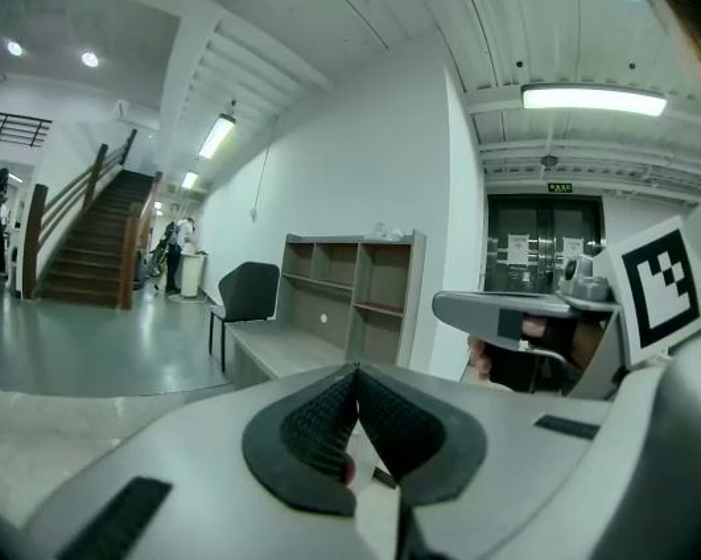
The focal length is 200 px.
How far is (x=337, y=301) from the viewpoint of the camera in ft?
3.674

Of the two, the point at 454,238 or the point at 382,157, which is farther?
the point at 382,157

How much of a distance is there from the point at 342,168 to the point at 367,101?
0.515m

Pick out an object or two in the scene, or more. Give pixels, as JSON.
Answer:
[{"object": "staircase", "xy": [91, 241]}]

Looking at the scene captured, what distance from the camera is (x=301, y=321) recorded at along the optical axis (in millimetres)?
1314

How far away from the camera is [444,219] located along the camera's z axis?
0.758 metres

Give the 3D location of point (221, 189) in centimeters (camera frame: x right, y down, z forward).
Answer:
(-239.3, -163.6, 308.3)

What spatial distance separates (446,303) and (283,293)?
127.3cm

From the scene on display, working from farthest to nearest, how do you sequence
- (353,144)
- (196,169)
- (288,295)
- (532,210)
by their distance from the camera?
(196,169)
(532,210)
(288,295)
(353,144)

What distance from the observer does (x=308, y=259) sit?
50.75 inches

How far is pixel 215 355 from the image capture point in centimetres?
143.7

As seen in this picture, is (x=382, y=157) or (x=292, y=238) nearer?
(x=382, y=157)

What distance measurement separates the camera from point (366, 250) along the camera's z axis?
910mm

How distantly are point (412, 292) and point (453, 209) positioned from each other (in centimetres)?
42.0

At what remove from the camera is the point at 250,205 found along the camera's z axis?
2078mm

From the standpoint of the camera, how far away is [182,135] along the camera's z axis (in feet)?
6.801

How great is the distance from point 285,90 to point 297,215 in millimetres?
1490

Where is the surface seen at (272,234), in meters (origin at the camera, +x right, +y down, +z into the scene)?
(-0.691, -0.399, 1.670)
